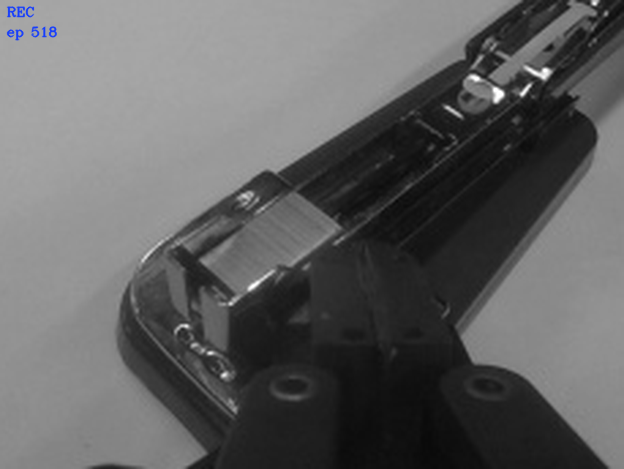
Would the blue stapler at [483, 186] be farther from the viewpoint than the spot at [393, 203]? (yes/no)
Yes
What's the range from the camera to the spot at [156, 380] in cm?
11.4
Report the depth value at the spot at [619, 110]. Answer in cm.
18.7
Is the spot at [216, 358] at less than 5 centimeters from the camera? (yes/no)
No
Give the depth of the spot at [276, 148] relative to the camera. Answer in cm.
16.6
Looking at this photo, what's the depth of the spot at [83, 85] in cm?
17.5
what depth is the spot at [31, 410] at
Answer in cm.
11.4
